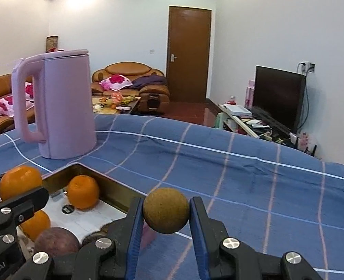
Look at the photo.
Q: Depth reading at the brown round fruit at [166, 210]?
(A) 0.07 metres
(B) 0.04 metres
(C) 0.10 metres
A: (C)
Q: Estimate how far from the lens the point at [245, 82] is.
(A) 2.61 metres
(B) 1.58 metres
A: (A)
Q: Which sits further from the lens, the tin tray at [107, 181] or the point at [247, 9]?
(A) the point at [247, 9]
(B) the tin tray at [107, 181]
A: (A)
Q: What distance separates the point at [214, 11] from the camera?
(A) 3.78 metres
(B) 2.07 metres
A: (A)
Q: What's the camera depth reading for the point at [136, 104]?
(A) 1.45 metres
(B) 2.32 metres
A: (B)
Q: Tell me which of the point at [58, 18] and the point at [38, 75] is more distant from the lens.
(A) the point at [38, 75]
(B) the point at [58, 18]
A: (B)
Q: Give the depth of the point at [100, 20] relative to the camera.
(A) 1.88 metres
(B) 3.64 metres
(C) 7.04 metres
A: (B)
